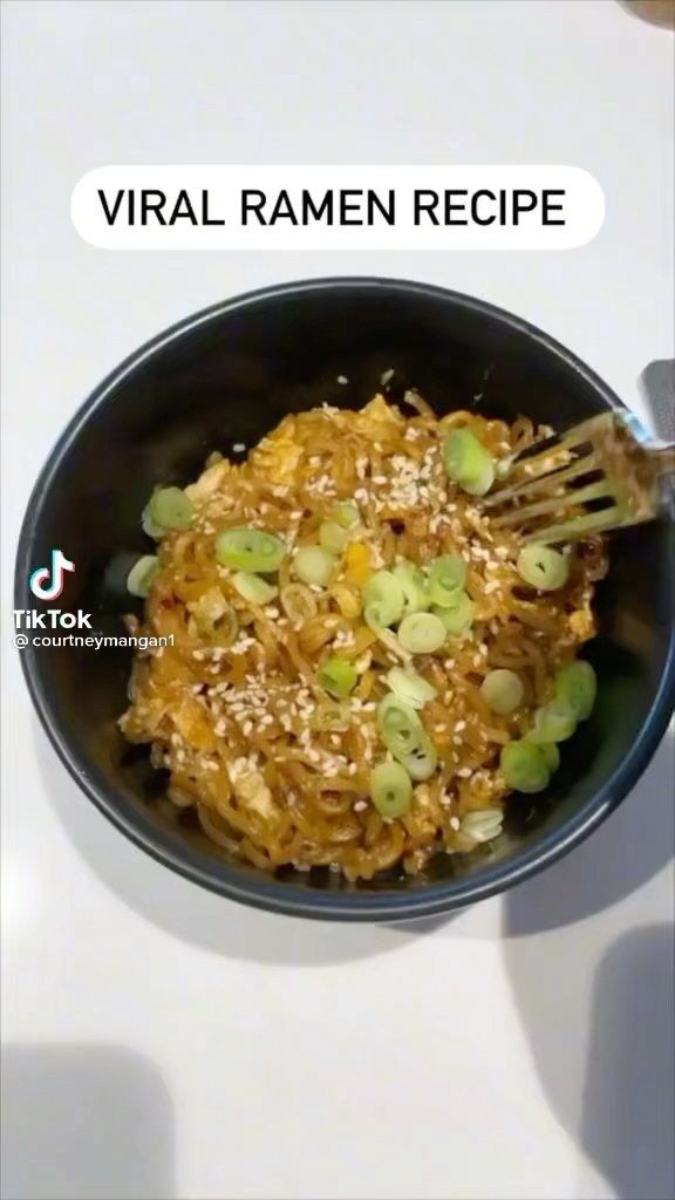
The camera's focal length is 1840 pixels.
(1) The metal fork — depth? I need it in centimetres.
Solution: ~57.0 cm
(2) Pixel (543, 411) — depth? I need it in centimetres.
Solution: ~59.0 cm
(3) How far does the camera sit from pixel (250, 740)? I need it in centimetres.
Solution: ~58.7 cm
(4) Quick one: depth of the fork tine at (556, 504)? I need it in centimetres.
Solution: ~56.9 cm
(5) How far into the scene is pixel (393, 857), counting from the camera? I need it in centimetres.
Solution: ~57.9 cm
(6) Could you estimate how far pixel (5, 736) is from the camera? I need it in centimetres.
Solution: ~62.6 cm
